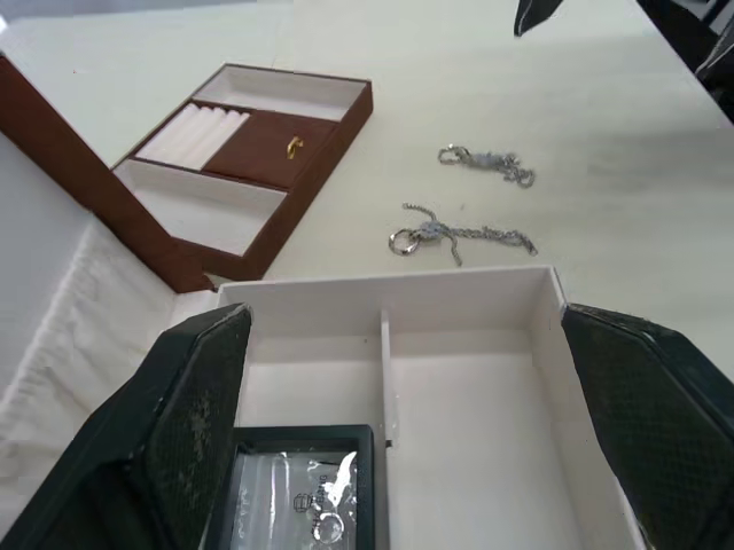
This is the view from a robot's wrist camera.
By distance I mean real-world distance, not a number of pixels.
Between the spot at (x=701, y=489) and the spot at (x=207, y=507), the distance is 73 mm.
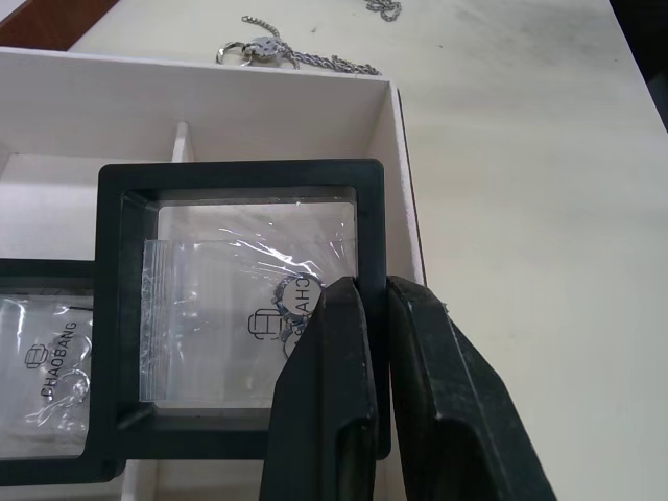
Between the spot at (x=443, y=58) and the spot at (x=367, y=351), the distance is 231 mm.
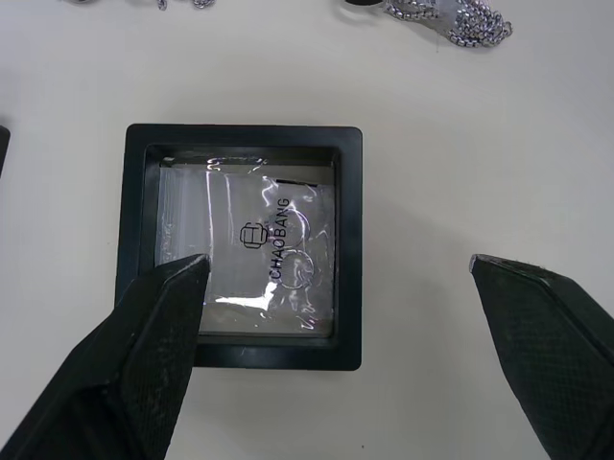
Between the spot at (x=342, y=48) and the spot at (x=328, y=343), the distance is 97 mm.
